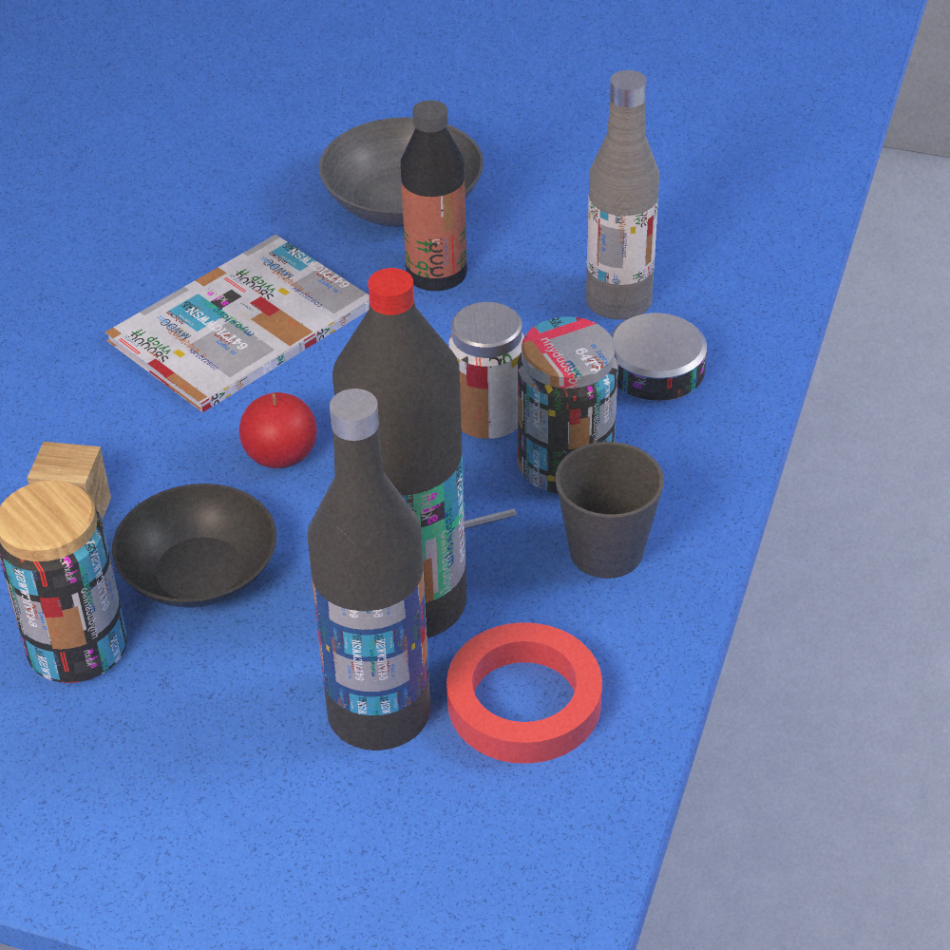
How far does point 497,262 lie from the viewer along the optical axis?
1804 millimetres

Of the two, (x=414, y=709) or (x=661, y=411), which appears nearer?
(x=414, y=709)

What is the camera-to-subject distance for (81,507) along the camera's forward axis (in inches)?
54.07

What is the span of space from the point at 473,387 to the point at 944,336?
4.459 ft

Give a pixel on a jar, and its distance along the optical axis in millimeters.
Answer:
[563, 394], 1502 millimeters

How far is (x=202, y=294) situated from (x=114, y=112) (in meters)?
0.34

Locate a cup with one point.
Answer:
[608,491]

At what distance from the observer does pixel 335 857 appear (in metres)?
1.33

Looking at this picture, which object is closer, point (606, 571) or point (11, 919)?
point (11, 919)

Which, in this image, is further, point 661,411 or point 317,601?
point 661,411

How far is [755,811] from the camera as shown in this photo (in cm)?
217.9

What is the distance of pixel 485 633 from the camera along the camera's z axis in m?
1.45

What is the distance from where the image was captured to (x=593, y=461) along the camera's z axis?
151.5cm

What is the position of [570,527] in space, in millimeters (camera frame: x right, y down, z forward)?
(73, 40, 1488)

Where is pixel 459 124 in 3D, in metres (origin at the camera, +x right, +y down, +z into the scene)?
(-0.016, -0.355, 1.968)

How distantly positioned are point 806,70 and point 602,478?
70.2 cm

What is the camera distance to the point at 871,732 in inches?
88.84

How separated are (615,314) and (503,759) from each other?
504 millimetres

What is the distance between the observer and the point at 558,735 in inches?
54.13
